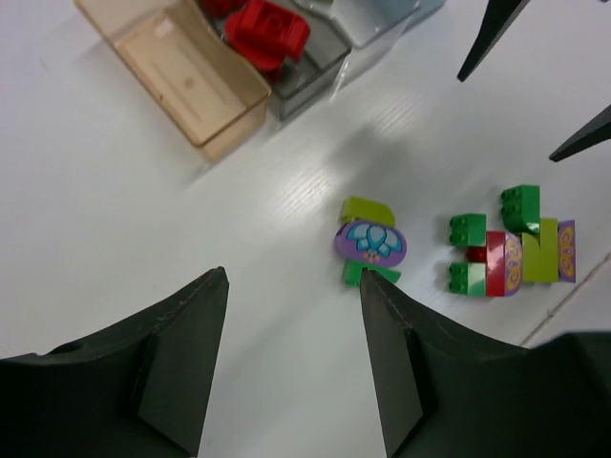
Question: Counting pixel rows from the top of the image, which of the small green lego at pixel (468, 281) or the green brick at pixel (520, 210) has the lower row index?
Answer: the green brick

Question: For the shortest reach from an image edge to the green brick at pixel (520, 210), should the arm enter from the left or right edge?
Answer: right

